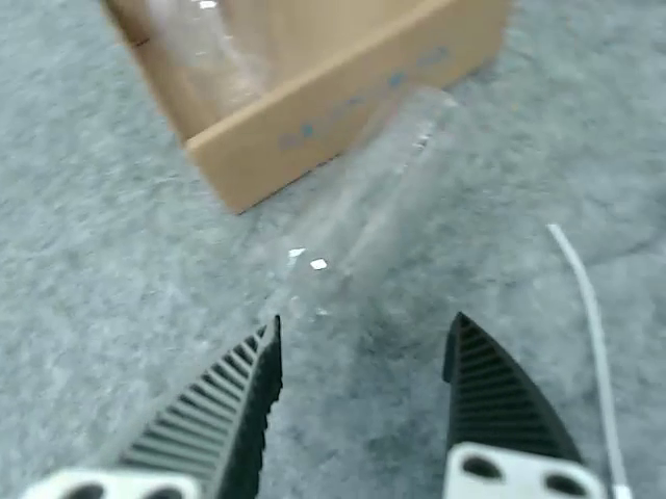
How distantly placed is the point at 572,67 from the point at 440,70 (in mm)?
52

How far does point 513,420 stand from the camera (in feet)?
0.278

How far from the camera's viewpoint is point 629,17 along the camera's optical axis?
190mm

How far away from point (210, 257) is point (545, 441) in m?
0.165

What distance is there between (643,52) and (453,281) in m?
0.119

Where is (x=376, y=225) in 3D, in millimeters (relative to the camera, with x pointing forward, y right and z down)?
(185, 17, -12)

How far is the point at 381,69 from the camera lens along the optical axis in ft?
0.610

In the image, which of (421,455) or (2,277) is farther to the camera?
(2,277)

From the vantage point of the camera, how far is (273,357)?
0.394ft

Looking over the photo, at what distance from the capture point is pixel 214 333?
0.654 feet

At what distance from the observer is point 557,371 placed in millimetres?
156

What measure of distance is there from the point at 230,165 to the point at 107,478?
5.30 inches

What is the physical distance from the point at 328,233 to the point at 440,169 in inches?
2.02

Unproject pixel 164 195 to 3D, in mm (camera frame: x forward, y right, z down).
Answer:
(232, -83, -29)

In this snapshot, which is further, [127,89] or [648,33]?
[127,89]

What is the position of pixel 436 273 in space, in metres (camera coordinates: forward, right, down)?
(0.175, 0.039, 0.007)

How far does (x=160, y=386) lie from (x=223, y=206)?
8.4 centimetres

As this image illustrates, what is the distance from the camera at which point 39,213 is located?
9.68 inches

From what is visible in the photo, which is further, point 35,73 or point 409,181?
point 35,73

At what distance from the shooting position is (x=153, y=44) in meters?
0.256

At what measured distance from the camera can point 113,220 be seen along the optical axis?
0.233 metres
